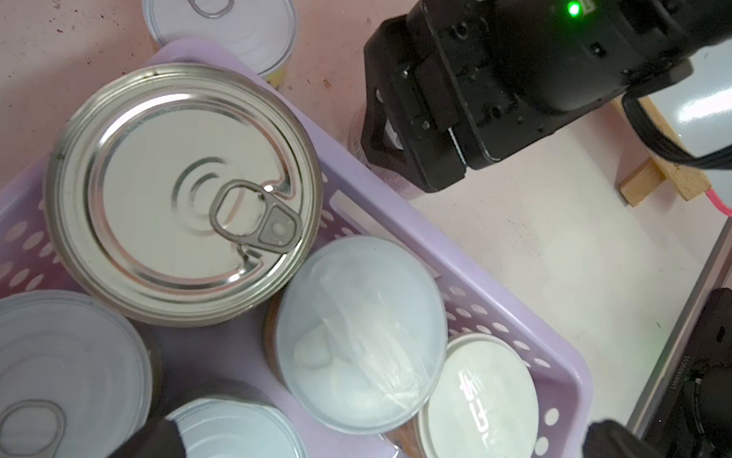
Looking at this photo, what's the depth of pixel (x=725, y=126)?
301 mm
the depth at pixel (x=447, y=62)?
158 mm
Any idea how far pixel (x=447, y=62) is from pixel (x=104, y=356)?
168 mm
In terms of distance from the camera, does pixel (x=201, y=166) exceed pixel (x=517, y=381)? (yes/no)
no
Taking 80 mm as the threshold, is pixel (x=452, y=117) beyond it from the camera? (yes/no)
yes
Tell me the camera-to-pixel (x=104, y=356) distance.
170 mm
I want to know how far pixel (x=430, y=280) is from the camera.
190 mm
